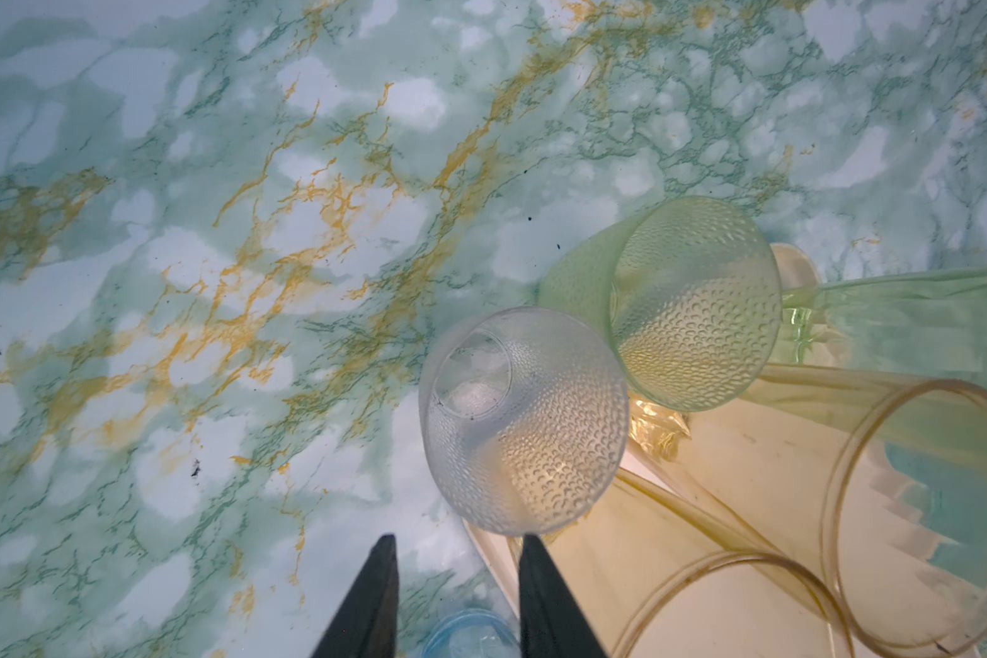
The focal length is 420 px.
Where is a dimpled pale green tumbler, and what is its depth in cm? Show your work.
Position in the image: (671, 283)
Edge pixels: (619, 360), (748, 219)
Size in the image = √((748 − 619)² + (360 − 219)²) = 191 px
Real size ≈ 7.5 cm
Distance from the camera = focal length × real size / size in the image = 420 × 7.5 / 191 = 16.5 cm
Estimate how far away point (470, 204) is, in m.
0.244
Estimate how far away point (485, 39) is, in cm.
24.2
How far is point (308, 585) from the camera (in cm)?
23.4
